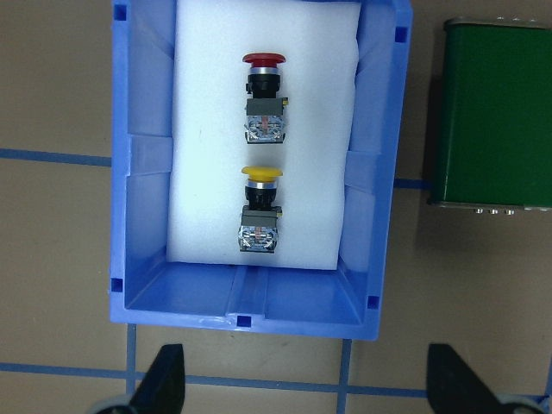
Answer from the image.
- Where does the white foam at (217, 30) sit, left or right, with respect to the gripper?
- Left.
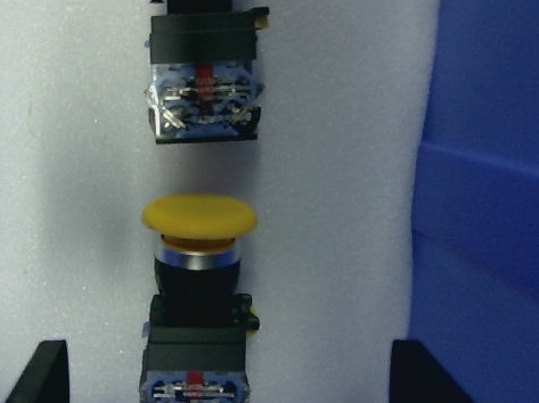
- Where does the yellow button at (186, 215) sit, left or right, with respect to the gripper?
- Left.
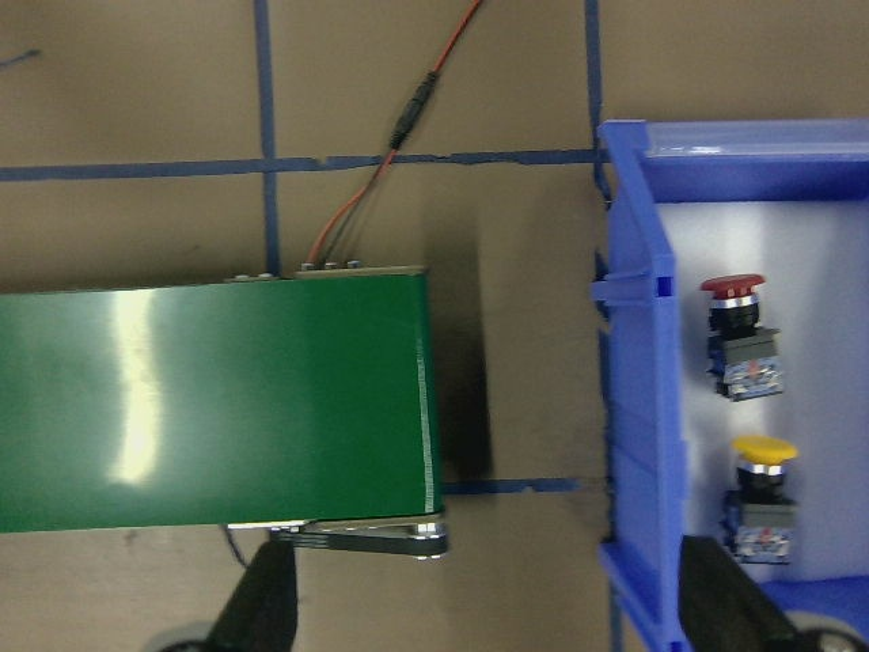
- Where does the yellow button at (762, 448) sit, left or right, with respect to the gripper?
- Right.
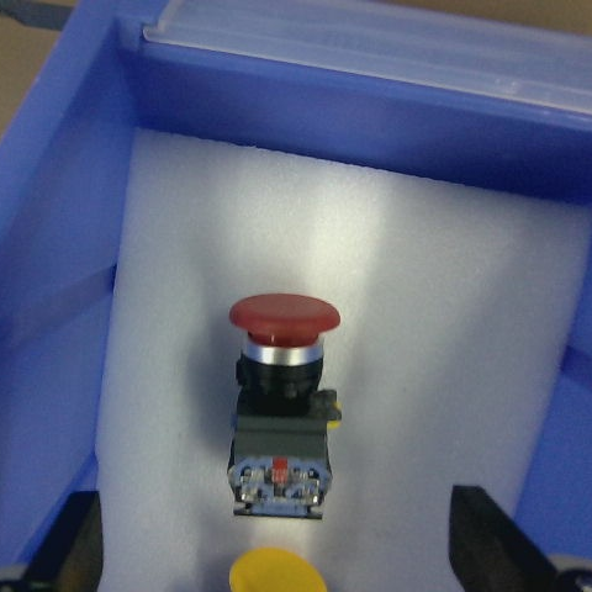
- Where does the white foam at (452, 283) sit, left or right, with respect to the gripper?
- Right.
